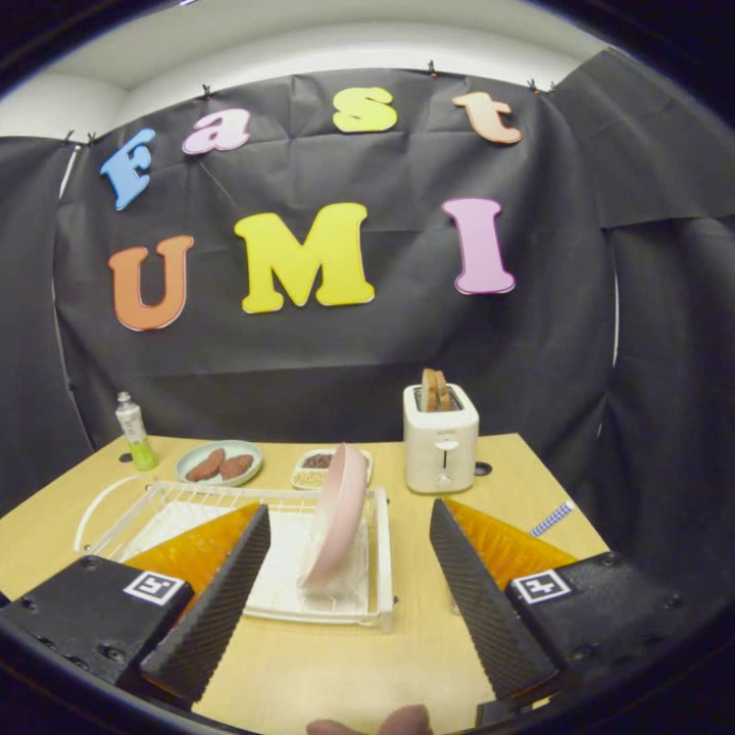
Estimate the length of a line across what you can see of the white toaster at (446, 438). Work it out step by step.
Physical size: about 12.5 cm
Edge pixels: (404, 440), (477, 437)
Apparent size = sqrt((477 - 404)^2 + (440 - 437)^2) = 73 px
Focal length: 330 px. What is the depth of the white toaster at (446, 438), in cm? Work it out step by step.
Depth = focal length * physical size / apparent size = 330 * 12.5 / 73 = 56.5 cm
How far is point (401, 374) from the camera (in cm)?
86.2
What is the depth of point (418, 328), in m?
0.83
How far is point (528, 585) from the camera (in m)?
0.06
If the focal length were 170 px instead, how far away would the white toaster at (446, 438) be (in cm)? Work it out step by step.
Depth = focal length * physical size / apparent size = 170 * 12.5 / 73 = 29.1 cm
